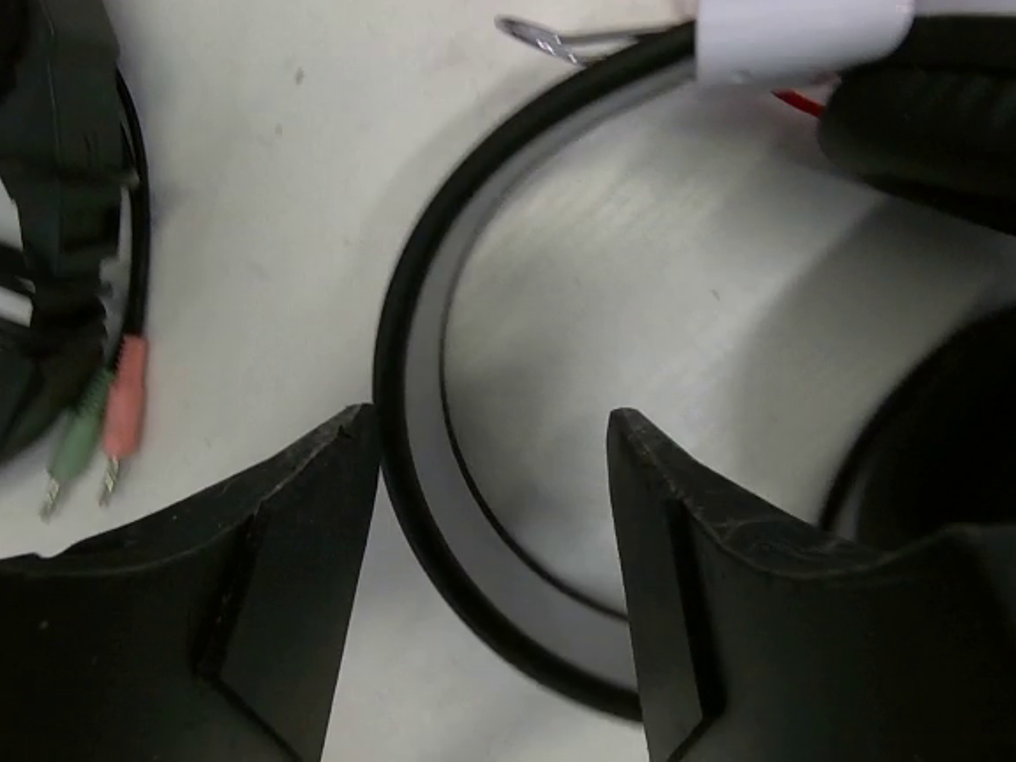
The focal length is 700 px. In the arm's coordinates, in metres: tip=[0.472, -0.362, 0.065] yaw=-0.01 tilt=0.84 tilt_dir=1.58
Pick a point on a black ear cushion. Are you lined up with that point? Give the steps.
Black ear cushion: pixel (981, 145)
Going straight down, the gripper lands at: (500, 400)
Offset right in the image ~ 0.081 m
Offset up in the image ~ 0.052 m
Image right, in the arm's axes = (cos(yaw), sin(yaw)) = (cos(-0.01), sin(-0.01)) = (1.000, -0.010)
Image up, in the arm's axes = (-sin(yaw), cos(yaw)) = (0.010, 1.000)
Move = offset right * image right + offset up * image up = 0.081 * (1.000, -0.010) + 0.052 * (0.010, 1.000) = (0.082, 0.051) m
Target = tip + move = (0.472, -0.362) + (0.082, 0.051) = (0.554, -0.311) m
Distance to move = sqrt(0.082**2 + 0.051**2) = 0.097 m
Lined up (within 0.02 m)? 0.097 >= 0.02, so no
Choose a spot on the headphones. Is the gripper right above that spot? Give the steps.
Headphones: pixel (962, 57)
Going straight down, the gripper lands at: (500, 400)
Offset right in the image ~ 0.079 m
Offset up in the image ~ 0.066 m
Image right, in the arm's axes = (cos(yaw), sin(yaw)) = (cos(-0.01), sin(-0.01)) = (1.000, -0.010)
Image up, in the arm's axes = (-sin(yaw), cos(yaw)) = (0.010, 1.000)
Move = offset right * image right + offset up * image up = 0.079 * (1.000, -0.010) + 0.066 * (0.010, 1.000) = (0.080, 0.065) m
Target = tip + move = (0.472, -0.362) + (0.080, 0.065) = (0.552, -0.297) m
Distance to move = sqrt(0.080**2 + 0.065**2) = 0.103 m
Lined up (within 0.02 m)? 0.103 >= 0.02, so no
